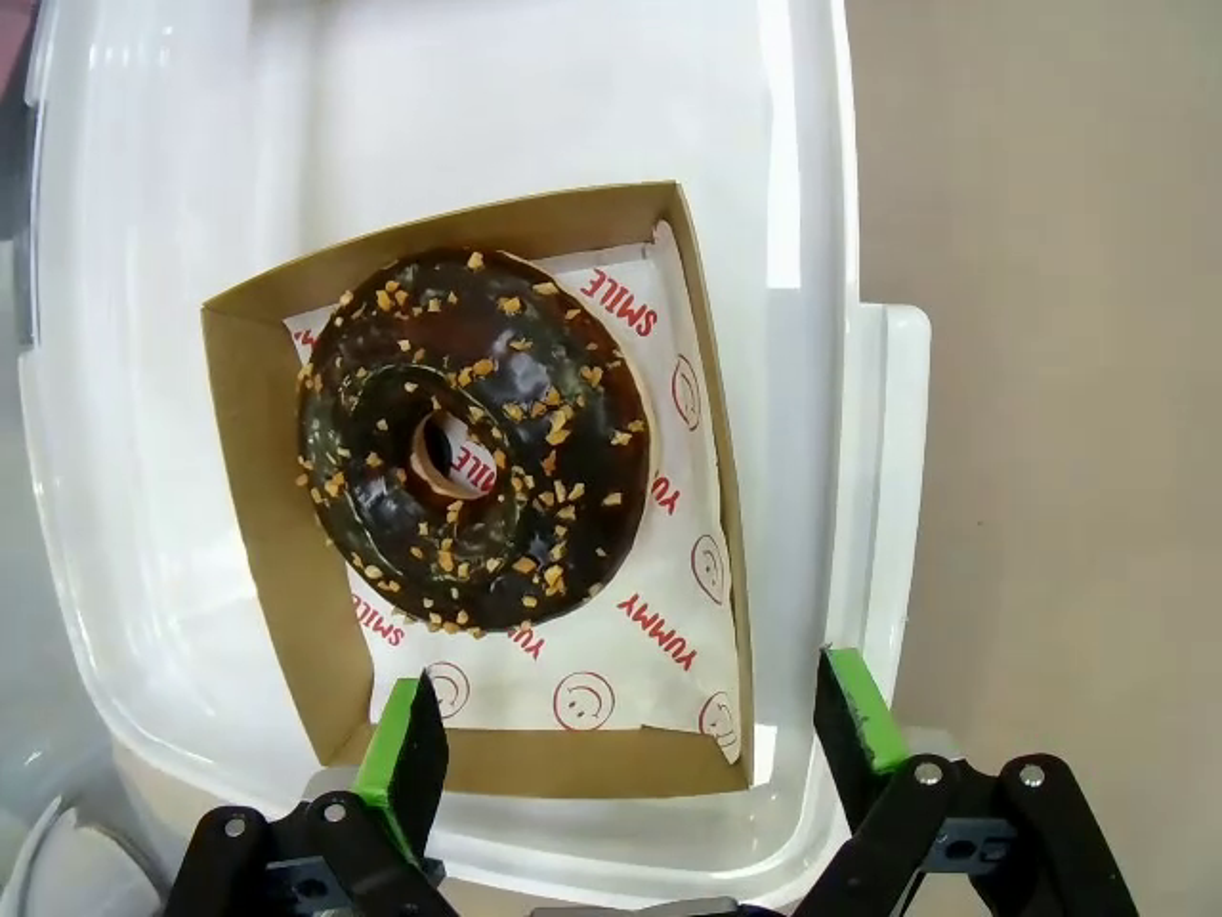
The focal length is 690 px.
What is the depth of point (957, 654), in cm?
17.5
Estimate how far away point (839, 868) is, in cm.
7.4
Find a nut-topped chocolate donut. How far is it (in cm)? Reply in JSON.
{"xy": [468, 335], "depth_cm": 13.9}
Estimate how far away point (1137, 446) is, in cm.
15.2
